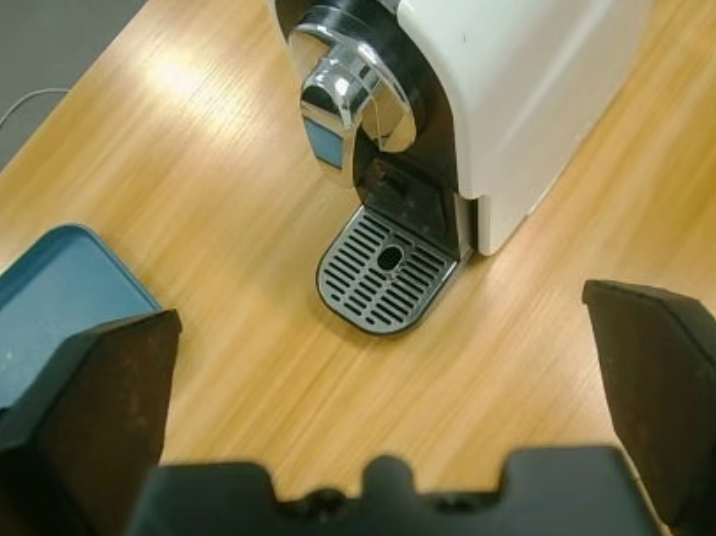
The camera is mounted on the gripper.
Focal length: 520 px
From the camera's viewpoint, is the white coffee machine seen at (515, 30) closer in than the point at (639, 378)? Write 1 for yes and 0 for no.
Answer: 0
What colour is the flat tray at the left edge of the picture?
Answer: Blue
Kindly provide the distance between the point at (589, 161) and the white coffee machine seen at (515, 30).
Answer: It's about 201 mm.
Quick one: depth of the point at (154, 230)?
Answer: Roughly 447 mm.
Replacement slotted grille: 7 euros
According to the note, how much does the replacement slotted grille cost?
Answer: 7 euros
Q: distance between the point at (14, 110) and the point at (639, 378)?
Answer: That's roughly 1944 mm.
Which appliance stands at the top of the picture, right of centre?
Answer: It is a coffee machine.
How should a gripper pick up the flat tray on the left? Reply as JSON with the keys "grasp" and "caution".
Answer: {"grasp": "close the jaws gently on the raised rim", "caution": "keep the tray level while lifting"}
